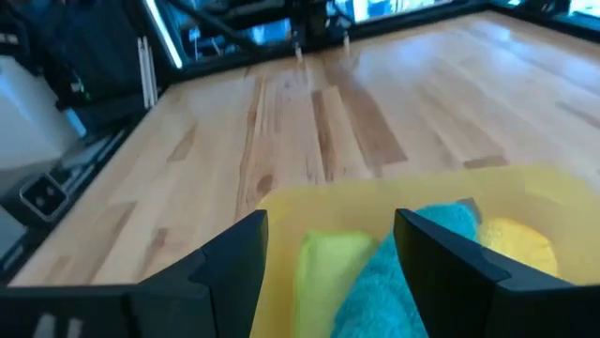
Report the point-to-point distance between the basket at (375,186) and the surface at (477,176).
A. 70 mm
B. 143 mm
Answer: A
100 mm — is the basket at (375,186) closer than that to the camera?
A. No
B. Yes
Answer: A
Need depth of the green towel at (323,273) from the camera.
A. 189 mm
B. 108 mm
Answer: A
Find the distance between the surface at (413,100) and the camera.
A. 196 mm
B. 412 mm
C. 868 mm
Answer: B
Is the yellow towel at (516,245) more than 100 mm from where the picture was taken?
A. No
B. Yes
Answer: B
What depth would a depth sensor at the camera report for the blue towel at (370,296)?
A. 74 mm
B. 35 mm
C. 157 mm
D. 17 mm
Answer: C
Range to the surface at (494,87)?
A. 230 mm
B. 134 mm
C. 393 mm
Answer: C
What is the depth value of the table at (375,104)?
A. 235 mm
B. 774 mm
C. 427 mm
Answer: C
